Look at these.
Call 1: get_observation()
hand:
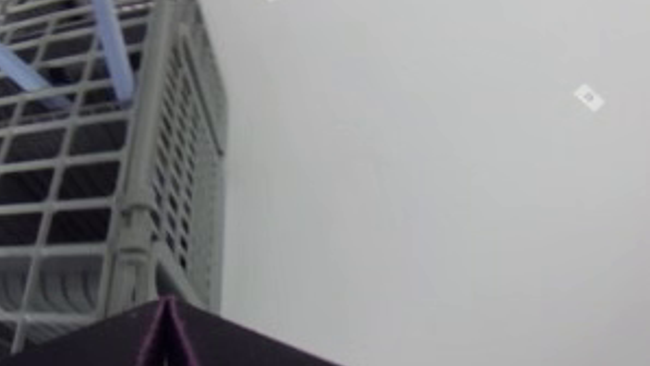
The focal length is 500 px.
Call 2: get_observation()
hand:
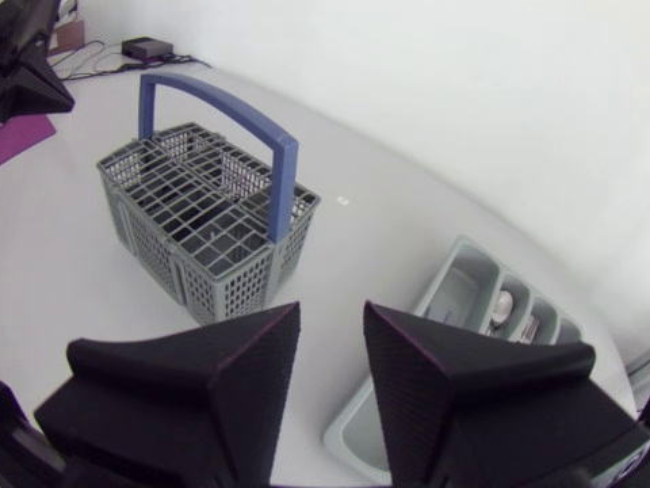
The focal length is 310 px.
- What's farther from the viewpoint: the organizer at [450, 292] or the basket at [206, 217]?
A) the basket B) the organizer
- B
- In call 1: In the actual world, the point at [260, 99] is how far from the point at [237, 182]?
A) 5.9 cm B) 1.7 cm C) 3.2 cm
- A
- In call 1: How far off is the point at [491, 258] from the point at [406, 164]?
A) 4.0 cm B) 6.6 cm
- B
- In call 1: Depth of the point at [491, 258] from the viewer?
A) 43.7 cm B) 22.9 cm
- B
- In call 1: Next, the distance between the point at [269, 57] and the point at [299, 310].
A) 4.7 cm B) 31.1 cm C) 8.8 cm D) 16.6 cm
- D
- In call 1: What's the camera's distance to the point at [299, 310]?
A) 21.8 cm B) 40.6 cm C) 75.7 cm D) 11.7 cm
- A
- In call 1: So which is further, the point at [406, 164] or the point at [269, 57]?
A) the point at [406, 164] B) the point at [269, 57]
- B
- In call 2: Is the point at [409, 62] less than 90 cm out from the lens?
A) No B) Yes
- B
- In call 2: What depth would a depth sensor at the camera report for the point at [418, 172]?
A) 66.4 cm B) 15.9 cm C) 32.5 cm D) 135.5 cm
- A
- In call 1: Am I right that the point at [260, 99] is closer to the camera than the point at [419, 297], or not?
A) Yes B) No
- B
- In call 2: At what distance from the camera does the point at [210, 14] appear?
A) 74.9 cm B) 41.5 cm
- A
